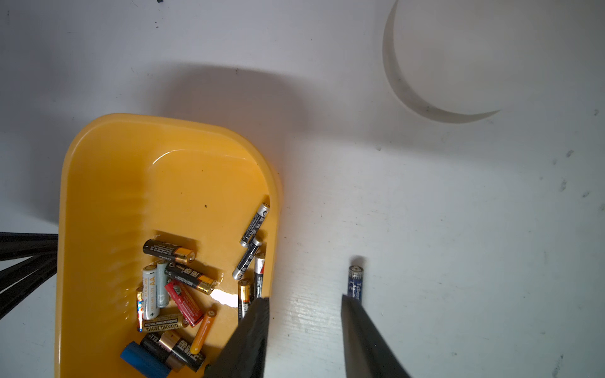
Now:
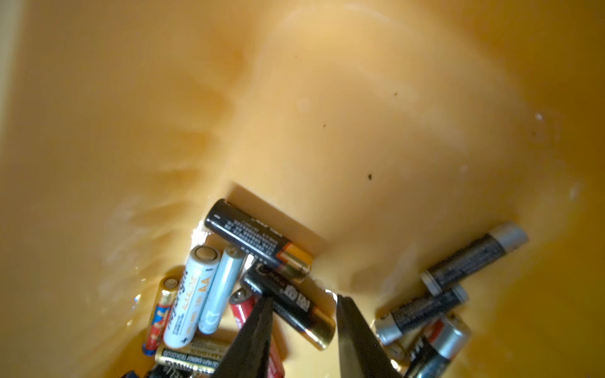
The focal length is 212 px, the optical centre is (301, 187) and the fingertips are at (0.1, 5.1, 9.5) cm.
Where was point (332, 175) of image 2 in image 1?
[191, 211]
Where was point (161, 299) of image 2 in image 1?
[138, 297]
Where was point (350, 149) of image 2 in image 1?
[194, 198]
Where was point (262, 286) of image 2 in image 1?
[172, 272]
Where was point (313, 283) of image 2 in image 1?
[198, 263]
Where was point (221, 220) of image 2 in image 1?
[148, 247]
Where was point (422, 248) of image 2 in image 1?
[237, 230]
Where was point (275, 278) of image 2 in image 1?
[179, 266]
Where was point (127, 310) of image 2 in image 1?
[124, 307]
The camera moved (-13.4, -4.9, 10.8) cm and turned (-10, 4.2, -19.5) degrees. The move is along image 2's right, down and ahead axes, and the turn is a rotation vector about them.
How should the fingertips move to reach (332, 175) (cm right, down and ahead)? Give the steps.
Same point in image 1: (191, 211)
Lens distortion: small
With the camera's turn undone = (191, 211) rotated by (10, -4.2, 19.5) degrees = (174, 132)
Parallax in x = 174 - 332 = -158 px
Pixels from centre = 174 - 301 = -127 px
Depth = (focal length · move right - pixels from centre · move ahead) / parallax = (212 · (-13.4) - (-127) · 10.8) / (-158) = (-2840.8 - (-1371.6)) / (-158) = -1469.2 / (-158) = 9.3 cm
Right of the camera = (x - centre x) · depth / focal length = (332 - 301) · 9.3 / 212 = 1.4 cm
Down from the camera = (y - centre y) · depth / focal length = (175 - 187) · 9.3 / 212 = -0.5 cm
From the fingertips = (right, down, depth) - fingertips = (1.4, -0.5, 9.3) - (0.1, 5.1, 9.5) = (1.3, -5.6, -0.2) cm
Would the fingertips close on that exact spot? no
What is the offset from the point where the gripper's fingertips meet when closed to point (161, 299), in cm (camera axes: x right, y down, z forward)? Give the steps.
Same point in image 1: (138, 297)
Lens distortion: small, but non-square pixels can throw off triangulation
Depth ≈ 10.5 cm
Right of the camera ≈ -6.9 cm
Down from the camera ≈ 5.2 cm
From the fingertips = (right, down, depth) - fingertips = (-6.9, 5.2, 10.5) - (0.1, 5.1, 9.5) = (-7.0, 0.1, 1.0) cm
Would the fingertips close on that exact spot? no
